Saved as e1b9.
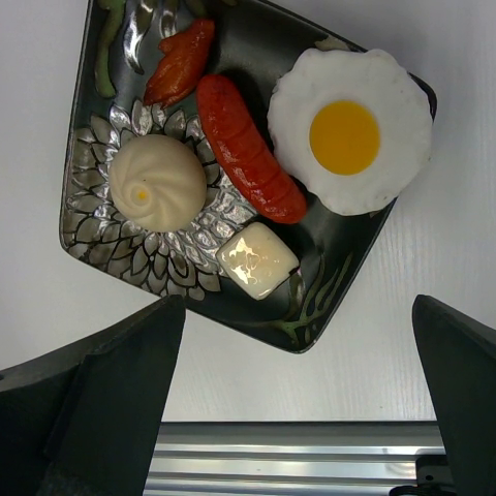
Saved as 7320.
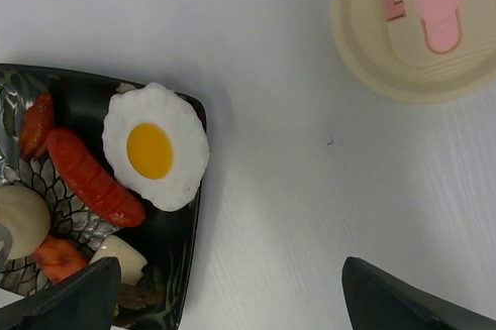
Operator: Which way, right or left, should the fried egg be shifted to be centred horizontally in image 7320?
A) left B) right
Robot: B
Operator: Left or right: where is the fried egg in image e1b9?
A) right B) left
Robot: A
